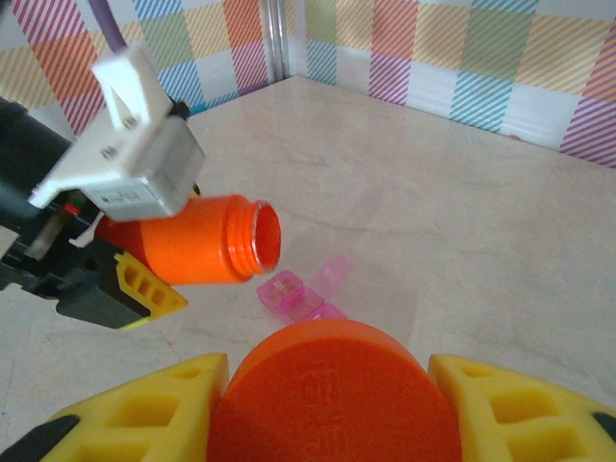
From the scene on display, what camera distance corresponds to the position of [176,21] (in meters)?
0.694

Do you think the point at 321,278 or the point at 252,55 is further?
the point at 252,55

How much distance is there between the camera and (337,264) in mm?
400

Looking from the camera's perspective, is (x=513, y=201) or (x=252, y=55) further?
(x=252, y=55)

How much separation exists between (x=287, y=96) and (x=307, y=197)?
353 mm

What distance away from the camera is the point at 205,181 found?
542 mm

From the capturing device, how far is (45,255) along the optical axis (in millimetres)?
184

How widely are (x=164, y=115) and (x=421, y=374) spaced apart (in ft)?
0.496

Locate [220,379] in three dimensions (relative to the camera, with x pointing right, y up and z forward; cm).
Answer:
(-1.7, -3.0, 7.8)

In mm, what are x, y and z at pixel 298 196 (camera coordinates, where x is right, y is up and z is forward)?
(-6, 46, 497)

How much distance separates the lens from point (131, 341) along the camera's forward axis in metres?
0.344

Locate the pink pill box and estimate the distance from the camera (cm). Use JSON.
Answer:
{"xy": [290, 294], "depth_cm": 34.6}

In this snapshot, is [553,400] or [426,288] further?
[426,288]

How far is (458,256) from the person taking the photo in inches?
15.60

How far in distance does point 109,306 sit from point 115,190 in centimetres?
7.6

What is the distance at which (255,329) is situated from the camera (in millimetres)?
345

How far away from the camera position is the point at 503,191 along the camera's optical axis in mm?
475

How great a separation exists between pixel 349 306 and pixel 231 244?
0.190 meters
